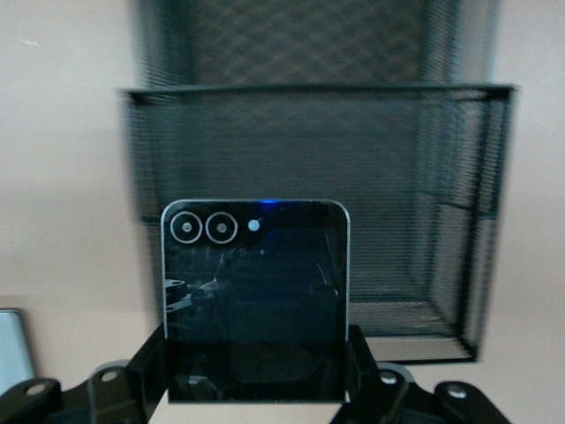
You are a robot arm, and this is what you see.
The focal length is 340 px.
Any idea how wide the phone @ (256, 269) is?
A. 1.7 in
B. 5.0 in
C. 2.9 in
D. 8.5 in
C. 2.9 in

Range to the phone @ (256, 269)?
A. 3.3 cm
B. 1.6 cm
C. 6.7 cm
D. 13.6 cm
D. 13.6 cm

